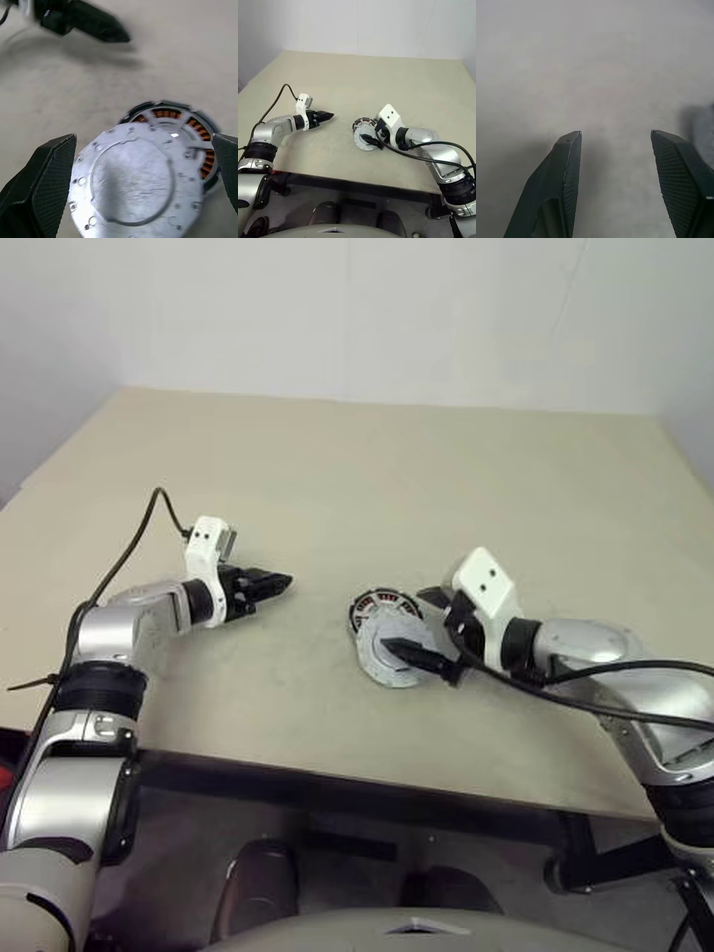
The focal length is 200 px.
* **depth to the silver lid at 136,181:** 11.8 cm.
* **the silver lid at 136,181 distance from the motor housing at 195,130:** 7.5 cm.
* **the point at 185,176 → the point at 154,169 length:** 1.8 cm.
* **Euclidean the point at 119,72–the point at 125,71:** 0.8 cm.
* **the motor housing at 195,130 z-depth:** 16.2 cm.
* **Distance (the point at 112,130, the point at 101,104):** 6.9 cm.
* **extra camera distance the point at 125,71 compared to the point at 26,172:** 17.8 cm.
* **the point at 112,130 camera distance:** 14.4 cm.
